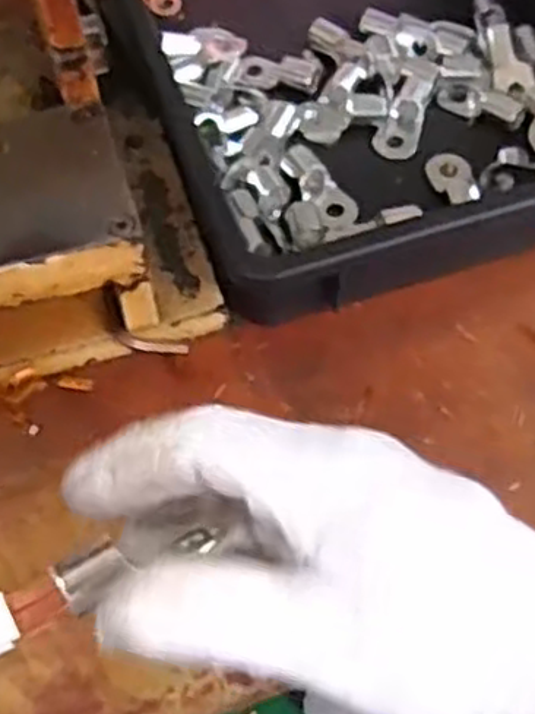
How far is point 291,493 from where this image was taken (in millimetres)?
262

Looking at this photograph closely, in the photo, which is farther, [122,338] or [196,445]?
[122,338]

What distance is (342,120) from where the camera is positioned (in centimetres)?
54.6

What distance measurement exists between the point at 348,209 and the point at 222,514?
0.828ft

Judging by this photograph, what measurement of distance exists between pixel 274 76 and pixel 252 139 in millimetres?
63

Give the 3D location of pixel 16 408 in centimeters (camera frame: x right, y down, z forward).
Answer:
(-11.9, 2.5, 44.8)

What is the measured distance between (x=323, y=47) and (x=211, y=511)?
357 mm

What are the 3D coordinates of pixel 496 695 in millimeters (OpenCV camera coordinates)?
(57, 84, 236)

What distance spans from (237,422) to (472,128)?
332mm

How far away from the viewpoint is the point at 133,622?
24.1 cm

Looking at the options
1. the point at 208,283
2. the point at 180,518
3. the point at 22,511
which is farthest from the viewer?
the point at 208,283

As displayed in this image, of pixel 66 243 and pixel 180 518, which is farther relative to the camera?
pixel 66 243

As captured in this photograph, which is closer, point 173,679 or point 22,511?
point 173,679

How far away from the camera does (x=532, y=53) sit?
0.565m

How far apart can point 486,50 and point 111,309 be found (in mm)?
272

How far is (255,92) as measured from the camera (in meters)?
0.553

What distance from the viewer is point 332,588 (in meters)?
0.245

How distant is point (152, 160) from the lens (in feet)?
1.723

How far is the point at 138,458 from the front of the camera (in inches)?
10.97

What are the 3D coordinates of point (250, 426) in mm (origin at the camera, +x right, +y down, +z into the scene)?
(-5, 20, 272)

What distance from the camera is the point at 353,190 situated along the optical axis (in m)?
0.520

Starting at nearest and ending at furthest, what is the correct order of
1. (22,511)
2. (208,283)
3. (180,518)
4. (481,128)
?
(180,518), (22,511), (208,283), (481,128)

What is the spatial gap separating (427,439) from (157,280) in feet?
0.502
